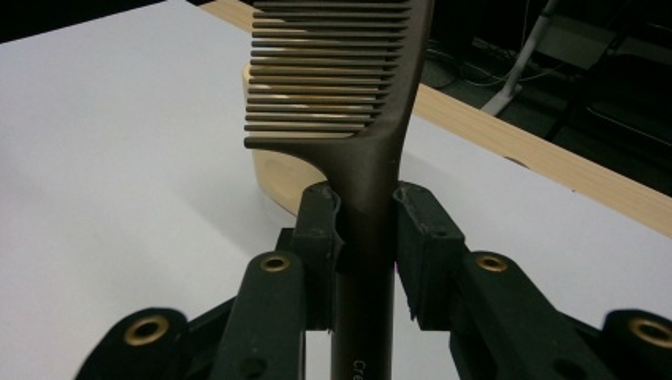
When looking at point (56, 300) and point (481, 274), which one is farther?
point (56, 300)

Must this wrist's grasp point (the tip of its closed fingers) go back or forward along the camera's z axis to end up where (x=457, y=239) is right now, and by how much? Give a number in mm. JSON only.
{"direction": "back", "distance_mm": 40}

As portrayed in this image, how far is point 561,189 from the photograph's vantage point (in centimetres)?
31.4

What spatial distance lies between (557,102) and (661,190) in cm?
55.3

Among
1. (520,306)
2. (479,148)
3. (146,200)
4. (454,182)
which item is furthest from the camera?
(479,148)

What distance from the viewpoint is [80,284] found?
227mm

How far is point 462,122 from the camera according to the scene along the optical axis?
410 mm

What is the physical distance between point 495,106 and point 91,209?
5.057 ft

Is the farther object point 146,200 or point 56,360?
point 146,200

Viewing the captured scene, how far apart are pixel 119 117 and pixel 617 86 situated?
3.612ft

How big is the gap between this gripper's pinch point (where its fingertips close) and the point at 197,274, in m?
0.172

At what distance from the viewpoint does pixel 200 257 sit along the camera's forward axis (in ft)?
0.810

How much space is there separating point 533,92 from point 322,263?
6.101 ft

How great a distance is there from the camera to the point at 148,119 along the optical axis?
1.122 feet

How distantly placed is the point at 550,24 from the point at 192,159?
148.3cm

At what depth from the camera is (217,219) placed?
0.886ft

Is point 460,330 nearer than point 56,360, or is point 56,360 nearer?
point 460,330

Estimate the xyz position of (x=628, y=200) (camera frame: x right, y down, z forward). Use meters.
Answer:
(0.295, 0.011, 0.344)

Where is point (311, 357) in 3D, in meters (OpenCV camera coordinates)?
(-0.015, 0.102, 0.208)

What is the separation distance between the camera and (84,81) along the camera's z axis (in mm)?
374

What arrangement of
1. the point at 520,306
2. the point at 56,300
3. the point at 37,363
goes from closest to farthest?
the point at 520,306
the point at 37,363
the point at 56,300

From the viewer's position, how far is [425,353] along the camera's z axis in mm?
214

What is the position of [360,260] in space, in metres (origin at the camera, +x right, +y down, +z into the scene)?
(0.007, 0.019, 0.092)

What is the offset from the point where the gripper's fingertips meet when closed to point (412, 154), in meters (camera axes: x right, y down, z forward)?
(0.066, -0.041, 0.222)

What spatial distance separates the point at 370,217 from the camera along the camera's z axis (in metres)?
0.093

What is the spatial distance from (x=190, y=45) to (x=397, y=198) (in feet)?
1.468

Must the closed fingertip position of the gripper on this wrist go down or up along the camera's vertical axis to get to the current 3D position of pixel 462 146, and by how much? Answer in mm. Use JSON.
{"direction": "up", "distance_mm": 50}
